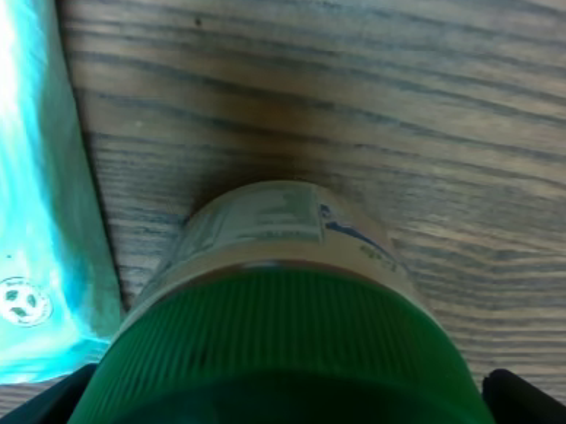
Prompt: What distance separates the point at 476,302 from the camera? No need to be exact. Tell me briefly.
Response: Somewhere near 141 millimeters.

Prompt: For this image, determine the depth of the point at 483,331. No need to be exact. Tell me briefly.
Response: 144 millimeters from the camera.

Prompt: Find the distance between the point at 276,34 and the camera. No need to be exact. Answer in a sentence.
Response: The point at 276,34 sits about 119 millimeters away.

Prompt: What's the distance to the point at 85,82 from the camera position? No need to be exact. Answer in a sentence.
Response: That's 122 millimeters.

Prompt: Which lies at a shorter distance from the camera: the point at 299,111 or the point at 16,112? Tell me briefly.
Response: Should be the point at 16,112.

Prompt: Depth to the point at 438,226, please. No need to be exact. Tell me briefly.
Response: Approximately 133 millimeters.

